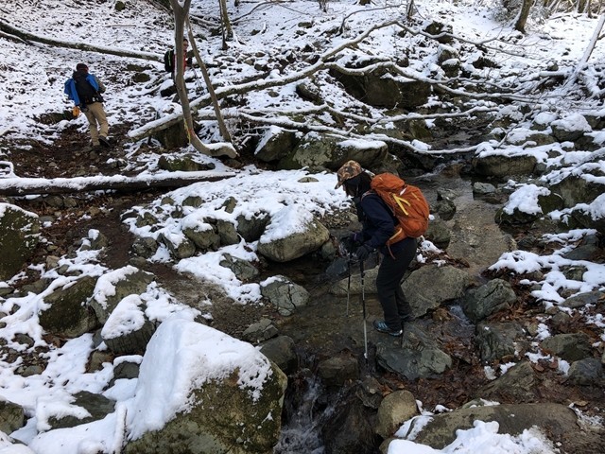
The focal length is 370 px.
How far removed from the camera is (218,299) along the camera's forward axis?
6.25 metres

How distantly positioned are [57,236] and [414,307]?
6689 millimetres

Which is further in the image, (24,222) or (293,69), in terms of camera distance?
(293,69)

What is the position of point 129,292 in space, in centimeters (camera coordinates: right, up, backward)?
(-268, -102, -581)

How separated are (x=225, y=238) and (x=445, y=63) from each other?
14593mm

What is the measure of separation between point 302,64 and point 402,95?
4.21 metres

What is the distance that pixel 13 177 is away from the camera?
8.12 m

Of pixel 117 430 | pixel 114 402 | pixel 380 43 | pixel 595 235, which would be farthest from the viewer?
pixel 380 43

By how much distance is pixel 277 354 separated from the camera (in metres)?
4.92

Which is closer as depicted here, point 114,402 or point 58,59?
point 114,402

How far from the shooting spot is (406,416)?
396cm

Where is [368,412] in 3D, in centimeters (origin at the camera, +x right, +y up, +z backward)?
(75, -211, -425)

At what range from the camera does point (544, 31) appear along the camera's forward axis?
21.7 meters

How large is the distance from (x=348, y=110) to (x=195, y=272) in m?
8.85

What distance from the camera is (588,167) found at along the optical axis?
24.7 feet

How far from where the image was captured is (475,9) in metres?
23.6

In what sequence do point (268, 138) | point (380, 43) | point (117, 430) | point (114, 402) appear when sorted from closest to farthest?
point (117, 430)
point (114, 402)
point (268, 138)
point (380, 43)

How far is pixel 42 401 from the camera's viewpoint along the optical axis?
13.5 ft

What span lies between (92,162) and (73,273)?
4639 millimetres

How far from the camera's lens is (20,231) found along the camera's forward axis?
6.73 meters

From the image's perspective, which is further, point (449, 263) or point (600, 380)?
point (449, 263)

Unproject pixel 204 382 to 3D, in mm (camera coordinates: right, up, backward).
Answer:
(-929, -1477, -3555)

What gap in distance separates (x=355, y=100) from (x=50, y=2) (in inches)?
634
